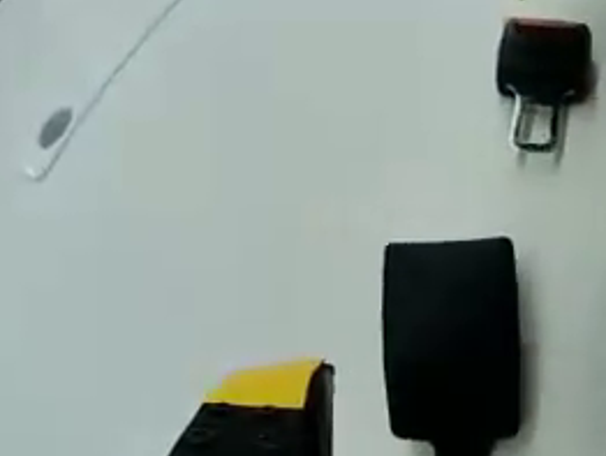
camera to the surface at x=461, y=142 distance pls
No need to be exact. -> around 229 mm
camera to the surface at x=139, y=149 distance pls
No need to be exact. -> around 311 mm
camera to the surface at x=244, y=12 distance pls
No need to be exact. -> around 353 mm
